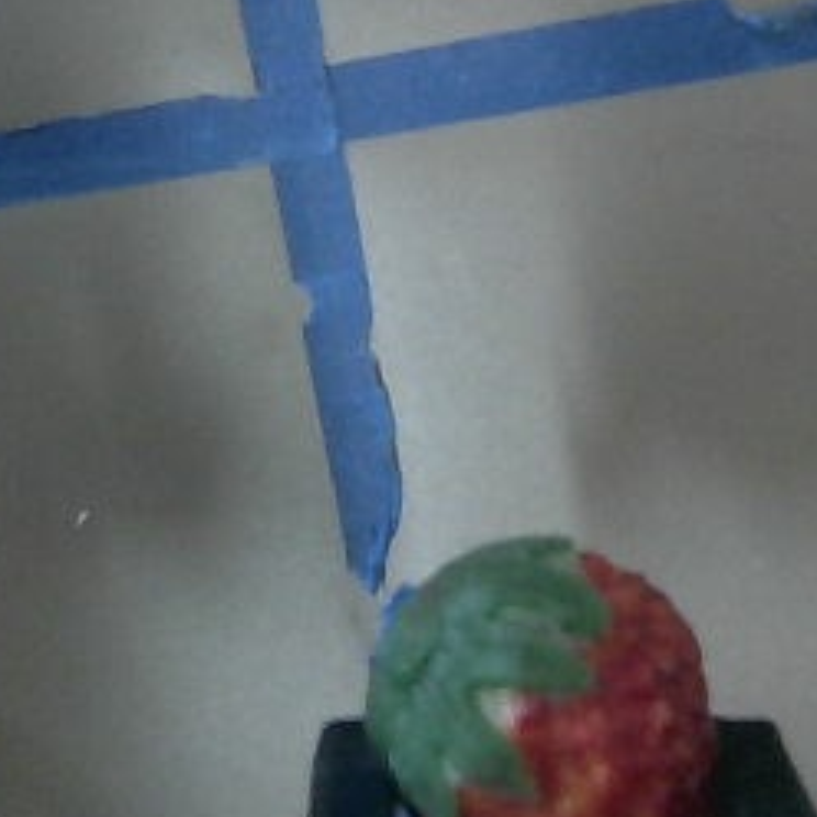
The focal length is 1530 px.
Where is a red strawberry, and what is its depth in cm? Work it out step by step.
Pixel: (541, 723)
Edges: (414, 805), (688, 623)
Span in the image = √((688 − 414)² + (805 − 623)²) = 329 px
True span ≈ 3.0 cm
Distance from the camera = focal length × true span / span in the image = 1530 × 3.0 / 329 = 14.0 cm
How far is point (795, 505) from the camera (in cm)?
18.9
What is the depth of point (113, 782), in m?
0.213
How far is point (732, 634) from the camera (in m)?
0.193
